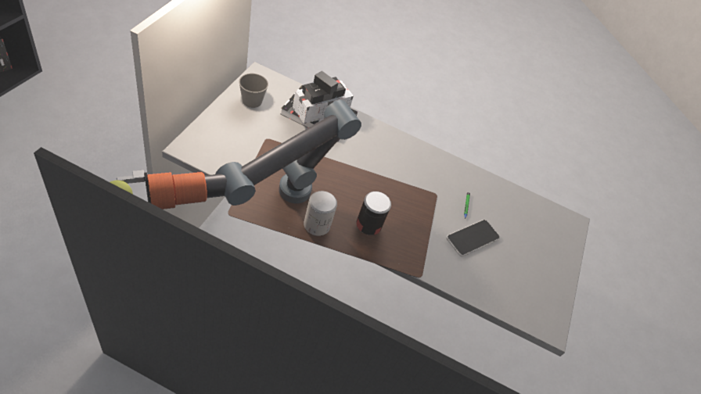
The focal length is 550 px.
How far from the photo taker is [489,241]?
5.259 feet

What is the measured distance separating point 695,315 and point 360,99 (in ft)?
6.190

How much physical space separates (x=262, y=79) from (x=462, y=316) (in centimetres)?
122.6

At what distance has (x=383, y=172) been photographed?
1.701 meters

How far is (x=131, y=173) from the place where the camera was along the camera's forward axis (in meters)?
2.337

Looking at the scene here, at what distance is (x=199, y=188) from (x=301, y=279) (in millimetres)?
1022

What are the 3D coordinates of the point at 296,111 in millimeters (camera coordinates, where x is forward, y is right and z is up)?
(1739, -169, 269)

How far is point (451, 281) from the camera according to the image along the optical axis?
150.1 cm

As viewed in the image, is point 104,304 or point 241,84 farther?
point 241,84

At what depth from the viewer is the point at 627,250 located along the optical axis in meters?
2.651

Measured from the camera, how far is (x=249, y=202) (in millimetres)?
1524

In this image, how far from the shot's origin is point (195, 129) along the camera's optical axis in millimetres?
1653

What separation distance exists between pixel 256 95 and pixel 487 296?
0.907 meters

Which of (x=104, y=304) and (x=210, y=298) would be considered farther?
(x=104, y=304)

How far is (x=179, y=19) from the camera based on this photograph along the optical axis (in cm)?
141.4

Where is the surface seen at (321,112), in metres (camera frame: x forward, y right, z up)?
(1.724, -0.089, 0.265)

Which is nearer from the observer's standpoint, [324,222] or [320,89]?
[324,222]
